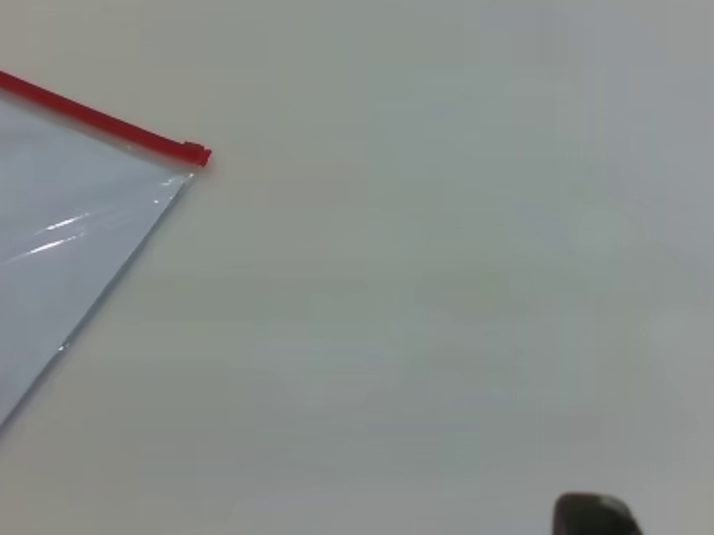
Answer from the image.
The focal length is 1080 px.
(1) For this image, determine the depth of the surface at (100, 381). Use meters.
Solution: About 0.524 meters from the camera.
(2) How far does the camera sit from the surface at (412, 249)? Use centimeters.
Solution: Maybe 55.8 centimeters.
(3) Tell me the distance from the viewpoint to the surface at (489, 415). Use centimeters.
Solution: 50.8 centimeters, roughly.
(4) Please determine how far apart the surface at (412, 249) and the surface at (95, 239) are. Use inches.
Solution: I get 6.5 inches.
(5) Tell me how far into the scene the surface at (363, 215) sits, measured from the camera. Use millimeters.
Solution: Its depth is about 570 millimeters.
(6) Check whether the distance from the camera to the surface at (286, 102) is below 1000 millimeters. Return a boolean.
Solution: true
